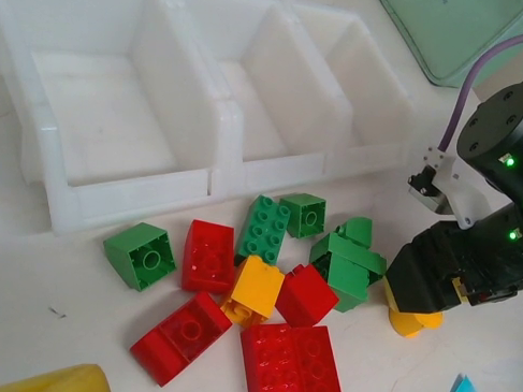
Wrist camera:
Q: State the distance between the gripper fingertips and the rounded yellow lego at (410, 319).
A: Around 11.8 inches to the rounded yellow lego at (410, 319).
